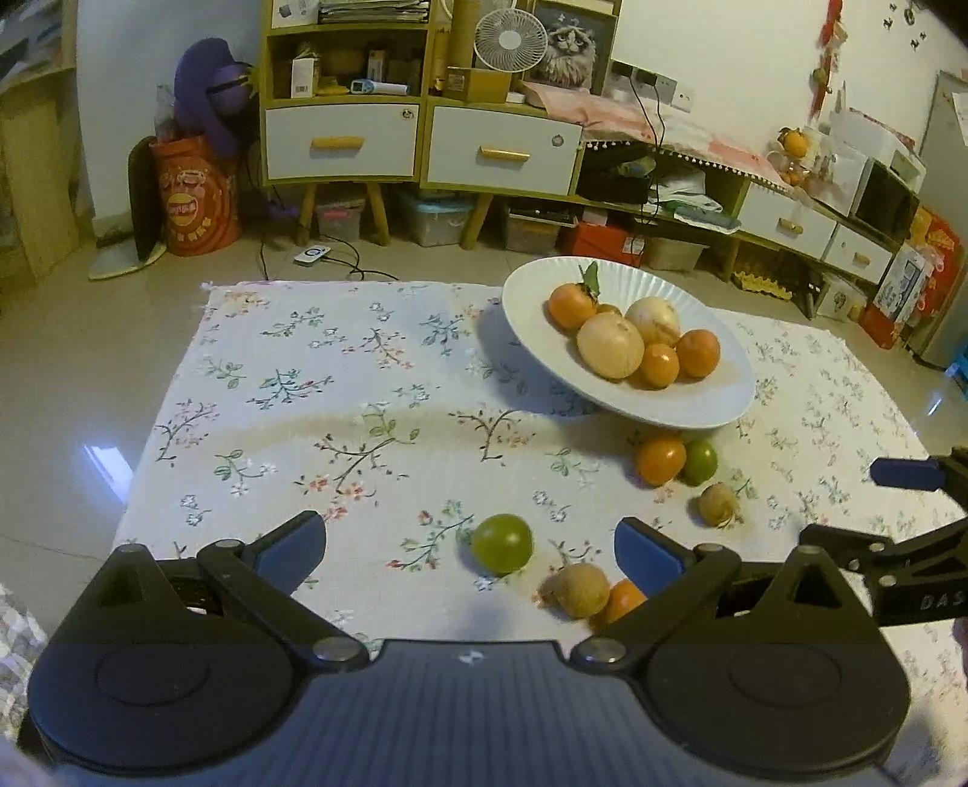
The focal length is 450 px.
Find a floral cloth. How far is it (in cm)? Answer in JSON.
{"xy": [398, 411], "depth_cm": 26.6}
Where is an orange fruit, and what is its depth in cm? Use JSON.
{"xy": [569, 304], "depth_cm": 32.9}
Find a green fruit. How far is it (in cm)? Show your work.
Position in the image: (502, 545)
Edges: (482, 522), (525, 565)
Apparent span = sqrt((525 - 482)^2 + (565 - 522)^2) = 61 px
Physical span ≈ 3.0 cm
Distance from the camera = focal length * physical span / apparent span = 450 * 3.0 / 61 = 22.1 cm
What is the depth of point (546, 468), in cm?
27.1
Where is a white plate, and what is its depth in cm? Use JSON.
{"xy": [717, 400], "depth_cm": 29.5}
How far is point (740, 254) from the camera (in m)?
1.280
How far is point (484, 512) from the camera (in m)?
0.244
